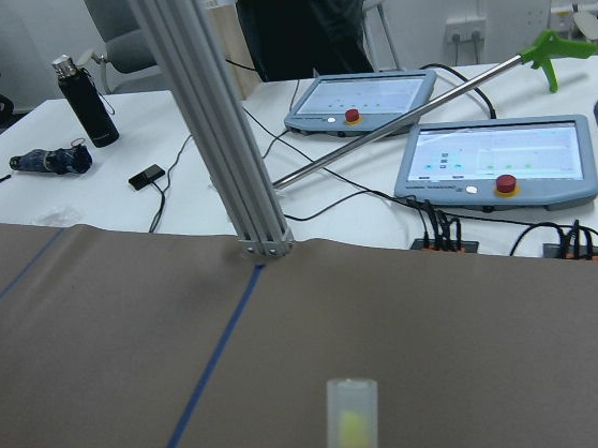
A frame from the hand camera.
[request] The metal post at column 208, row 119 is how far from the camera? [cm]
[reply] The depth is 53.0 centimetres.
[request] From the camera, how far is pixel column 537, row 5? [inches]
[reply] The camera is 81.6 inches from pixel column 537, row 5.
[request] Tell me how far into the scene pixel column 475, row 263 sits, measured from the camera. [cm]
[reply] That's 56.1 centimetres.
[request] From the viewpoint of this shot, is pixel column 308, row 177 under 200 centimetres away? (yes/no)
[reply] yes
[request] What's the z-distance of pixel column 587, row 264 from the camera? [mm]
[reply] 521 millimetres from the camera.
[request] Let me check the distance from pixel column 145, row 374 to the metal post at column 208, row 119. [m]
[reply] roughly 0.293 metres
